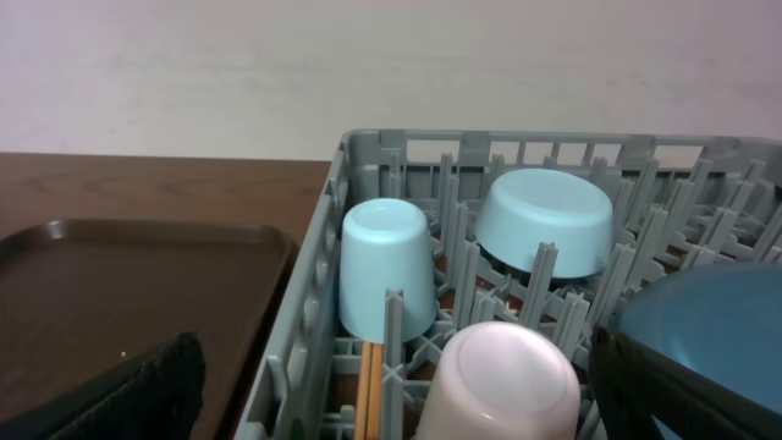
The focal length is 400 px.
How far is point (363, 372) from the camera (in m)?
0.263
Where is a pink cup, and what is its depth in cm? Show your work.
Position in the image: (507, 379)
Edges: (433, 380), (577, 380)
Size in pixels = 577 - 433 = 144 px
True size ≈ 5.9 cm
Distance = focal length × true size / size in pixels = 400 × 5.9 / 144 = 16.4 cm
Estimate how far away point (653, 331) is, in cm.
20.5
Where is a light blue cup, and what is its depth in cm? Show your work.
Position in the image: (385, 265)
Edges: (340, 271), (433, 271)
Size in pixels = 433 - 340 = 93 px
True size ≈ 6.4 cm
Distance = focal length × true size / size in pixels = 400 × 6.4 / 93 = 27.5 cm
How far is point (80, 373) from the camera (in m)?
0.280
